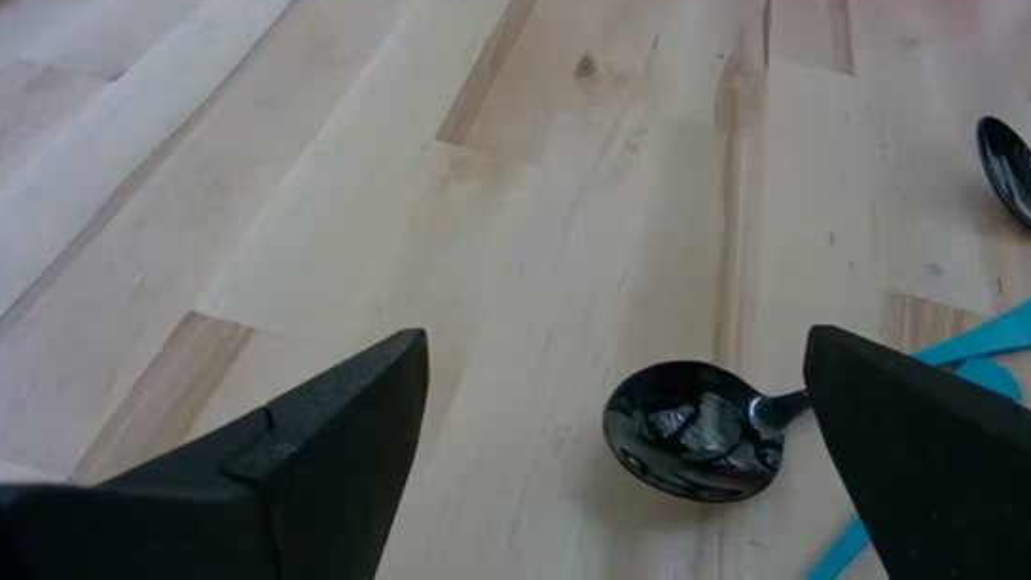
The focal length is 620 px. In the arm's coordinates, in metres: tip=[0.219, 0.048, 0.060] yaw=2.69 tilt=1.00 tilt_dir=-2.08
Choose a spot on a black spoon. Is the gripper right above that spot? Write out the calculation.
Black spoon: at (696, 435)
Going straight down, the gripper lands at: (575, 479)
Offset right in the picture: about 0.029 m
Offset up in the picture: about 0.004 m
Picture right, in the arm's axes = (cos(yaw), sin(yaw)) = (cos(2.69), sin(2.69)) = (-0.900, 0.436)
Picture up, in the arm's axes = (-sin(yaw), cos(yaw)) = (-0.436, -0.900)
Move = offset right * picture right + offset up * picture up = 0.029 * (-0.900, 0.436) + 0.004 * (-0.436, -0.900) = (-0.028, 0.009) m
Goal = tip + move = (0.219, 0.048) + (-0.028, 0.009) = (0.191, 0.057) m
Distance to move = sqrt((-0.028)^2 + 0.009^2) = 0.029 m
Lined up (within 0.02 m)? 0.029 >= 0.02, so no
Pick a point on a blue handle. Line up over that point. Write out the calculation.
Blue handle: at (994, 338)
Going straight down, the gripper lands at: (575, 479)
Offset right in the picture: about 0.146 m
Offset up in the picture: about 0.051 m
Picture right, in the arm's axes = (cos(yaw), sin(yaw)) = (cos(2.69), sin(2.69)) = (-0.900, 0.436)
Picture up, in the arm's axes = (-sin(yaw), cos(yaw)) = (-0.436, -0.900)
Move = offset right * picture right + offset up * picture up = 0.146 * (-0.900, 0.436) + 0.051 * (-0.436, -0.900) = (-0.154, 0.018) m
Goal = tip + move = (0.219, 0.048) + (-0.154, 0.018) = (0.065, 0.066) m
Distance to move = sqrt((-0.154)^2 + 0.018^2) = 0.155 m
Lined up before moving (within 0.02 m)? 0.155 >= 0.02, so no
